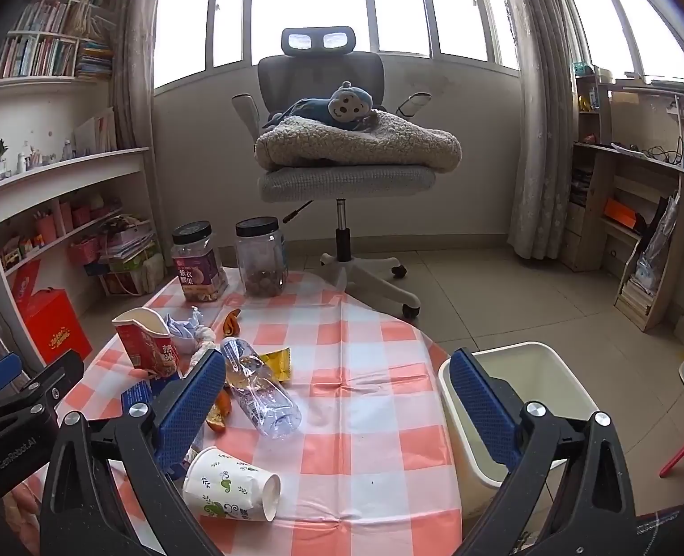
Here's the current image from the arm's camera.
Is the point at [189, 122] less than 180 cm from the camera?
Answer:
yes
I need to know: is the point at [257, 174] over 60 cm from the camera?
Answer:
yes
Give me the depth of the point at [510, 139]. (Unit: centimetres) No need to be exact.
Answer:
Somewhere near 120 cm.
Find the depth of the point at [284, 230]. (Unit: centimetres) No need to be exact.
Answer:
Looks like 144 cm.
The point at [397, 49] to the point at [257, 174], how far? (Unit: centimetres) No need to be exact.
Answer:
Approximately 102 cm.
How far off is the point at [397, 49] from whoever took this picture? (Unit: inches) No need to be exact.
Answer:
About 42 in.
